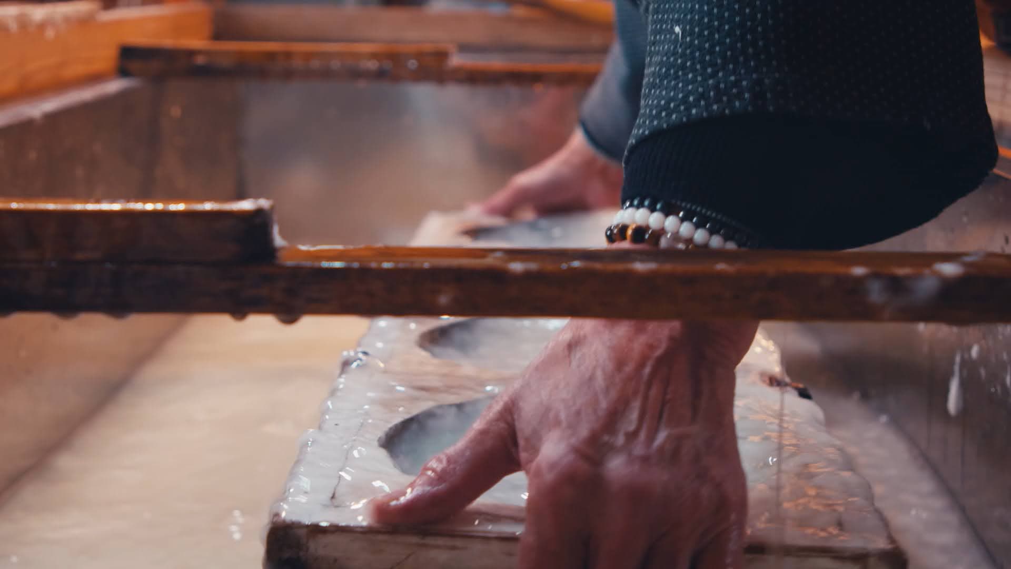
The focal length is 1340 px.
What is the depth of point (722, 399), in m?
0.563
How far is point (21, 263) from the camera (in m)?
0.475
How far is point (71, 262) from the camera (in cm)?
47.5
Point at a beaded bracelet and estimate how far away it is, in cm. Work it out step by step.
Position in the image: (674, 228)
Opposite edges: (614, 222), (755, 240)
Span in pixels = sqrt((755 - 614)^2 + (240 - 222)^2) = 142 px
Physical span: about 5.8 cm
Depth = focal length * physical span / span in pixels = 1340 * 5.8 / 142 = 54.7 cm
